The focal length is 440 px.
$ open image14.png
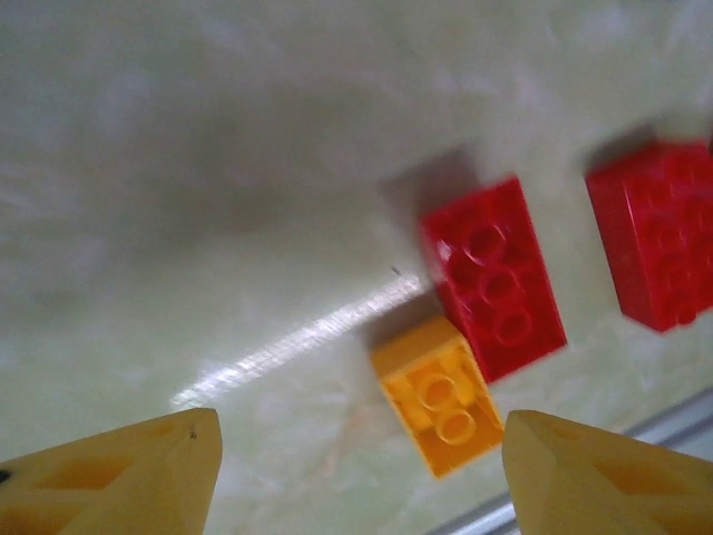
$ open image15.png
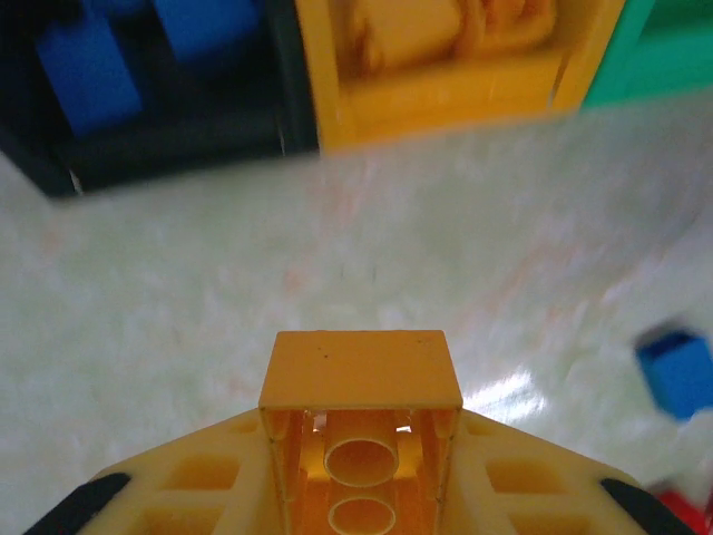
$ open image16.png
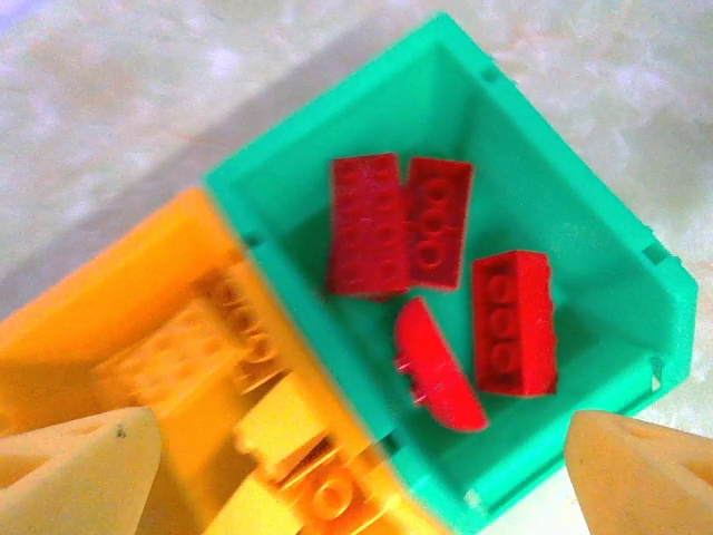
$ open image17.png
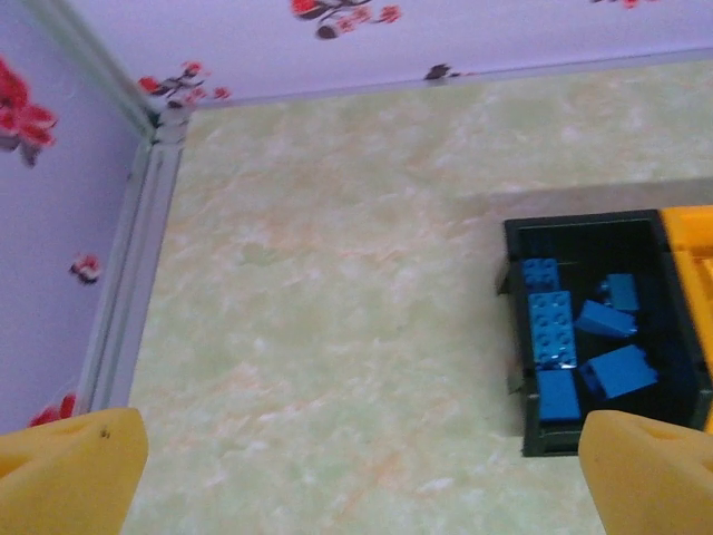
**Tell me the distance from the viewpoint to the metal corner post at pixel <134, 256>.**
515 mm

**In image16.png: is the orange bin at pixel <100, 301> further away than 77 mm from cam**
yes

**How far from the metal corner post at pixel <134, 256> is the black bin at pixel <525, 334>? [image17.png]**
437 mm

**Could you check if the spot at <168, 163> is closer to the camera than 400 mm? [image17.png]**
no

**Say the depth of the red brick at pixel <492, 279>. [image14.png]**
142 mm

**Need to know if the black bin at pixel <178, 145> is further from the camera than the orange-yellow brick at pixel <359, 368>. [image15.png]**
yes

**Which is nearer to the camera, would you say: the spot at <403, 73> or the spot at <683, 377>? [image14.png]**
the spot at <403, 73>

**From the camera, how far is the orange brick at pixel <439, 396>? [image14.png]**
150 mm

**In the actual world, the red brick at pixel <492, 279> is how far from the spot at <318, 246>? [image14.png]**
59 mm

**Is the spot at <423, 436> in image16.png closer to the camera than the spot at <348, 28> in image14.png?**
no

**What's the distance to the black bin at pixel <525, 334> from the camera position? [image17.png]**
326 mm

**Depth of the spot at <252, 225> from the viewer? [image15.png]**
225 mm

